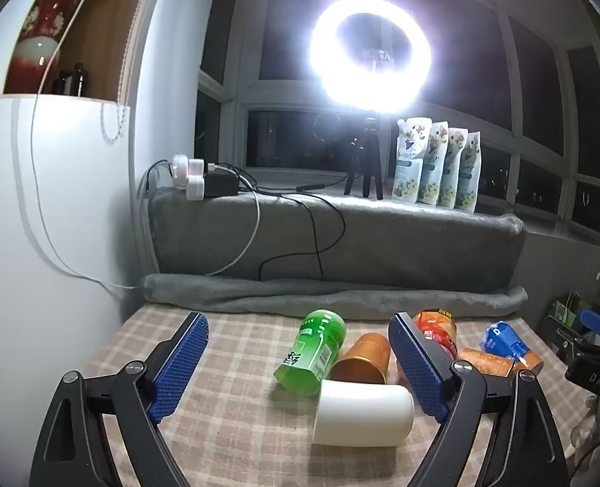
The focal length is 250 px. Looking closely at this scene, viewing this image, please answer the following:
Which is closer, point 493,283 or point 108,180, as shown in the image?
point 108,180

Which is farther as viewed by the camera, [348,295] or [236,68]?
[236,68]

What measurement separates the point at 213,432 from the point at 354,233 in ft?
1.225

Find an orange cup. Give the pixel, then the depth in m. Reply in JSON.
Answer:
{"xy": [363, 359], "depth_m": 0.253}

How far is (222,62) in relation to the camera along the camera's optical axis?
914 mm

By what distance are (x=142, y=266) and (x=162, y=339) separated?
0.218 metres

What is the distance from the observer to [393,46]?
2.974 ft

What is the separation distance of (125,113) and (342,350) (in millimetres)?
586

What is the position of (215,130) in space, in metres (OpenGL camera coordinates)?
(-0.378, 0.509, -1.011)

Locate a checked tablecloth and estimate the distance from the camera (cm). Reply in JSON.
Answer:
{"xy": [229, 432], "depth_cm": 21.2}

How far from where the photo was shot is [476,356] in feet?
0.819

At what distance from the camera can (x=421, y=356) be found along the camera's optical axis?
0.073m

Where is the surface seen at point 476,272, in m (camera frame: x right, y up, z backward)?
(0.387, -0.063, -0.455)

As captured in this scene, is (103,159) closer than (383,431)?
No

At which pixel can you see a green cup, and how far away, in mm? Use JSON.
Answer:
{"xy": [313, 352], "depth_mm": 282}

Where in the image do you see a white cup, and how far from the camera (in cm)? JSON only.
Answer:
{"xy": [363, 414], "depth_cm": 18.7}

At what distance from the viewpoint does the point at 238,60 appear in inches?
36.57

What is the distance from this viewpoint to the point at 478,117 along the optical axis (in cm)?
101.3

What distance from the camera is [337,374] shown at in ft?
0.889

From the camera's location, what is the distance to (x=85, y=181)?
296 mm

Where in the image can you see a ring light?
(371,53)

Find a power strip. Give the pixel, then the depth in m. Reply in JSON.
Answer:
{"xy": [190, 175], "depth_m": 0.411}

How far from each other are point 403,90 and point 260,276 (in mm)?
494
